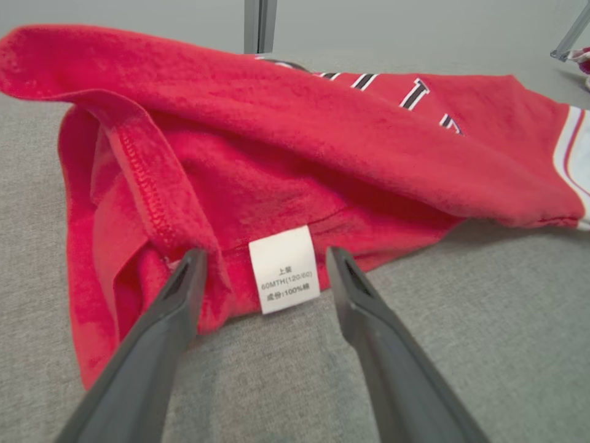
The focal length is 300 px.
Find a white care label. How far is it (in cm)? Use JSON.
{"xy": [284, 268], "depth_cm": 11.8}
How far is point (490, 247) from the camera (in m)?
0.172
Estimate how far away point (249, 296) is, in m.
0.123
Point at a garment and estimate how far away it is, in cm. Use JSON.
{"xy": [275, 141], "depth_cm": 11.2}
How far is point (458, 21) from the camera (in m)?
0.720
